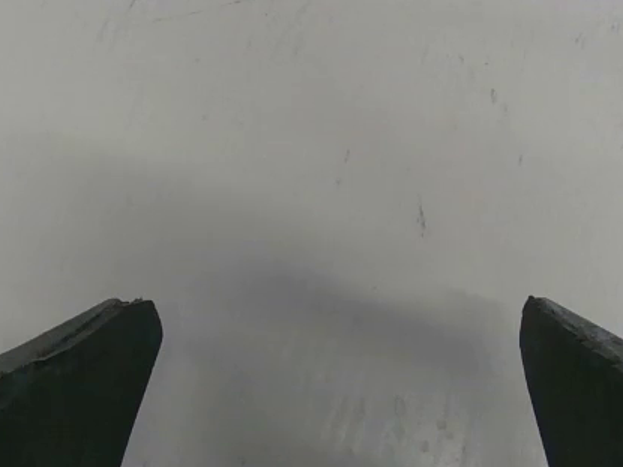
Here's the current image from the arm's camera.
The range from the camera to the spot at (212, 356) is 18 cm.
The spot at (222, 209) has a depth from the camera of 19 cm.
From the viewpoint of this photo, the spot at (403, 74) is 21 cm away.
The depth of the spot at (173, 302) is 18 cm.
The range from the camera to the spot at (257, 248) is 19 cm.
Along the camera's viewing axis, the spot at (443, 317) is 18 cm out.
The spot at (41, 192) lies at roughly 20 cm from the camera.
The spot at (403, 74) and the spot at (41, 192) are 12 cm apart.
